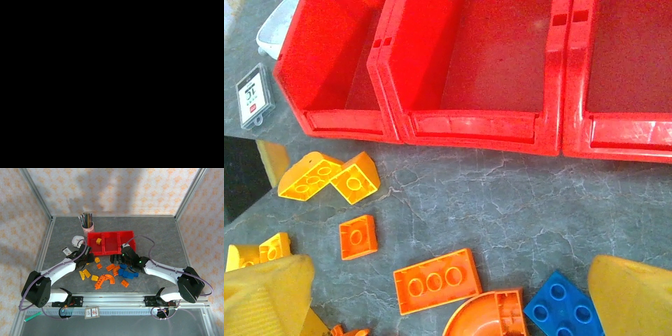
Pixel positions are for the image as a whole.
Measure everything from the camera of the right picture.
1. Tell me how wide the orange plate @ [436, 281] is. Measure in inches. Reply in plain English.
About 1.3 inches across.
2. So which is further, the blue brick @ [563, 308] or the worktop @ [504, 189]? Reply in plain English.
The worktop sits farther back.
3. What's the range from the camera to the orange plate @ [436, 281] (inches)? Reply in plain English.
I'd estimate 7.9 inches.
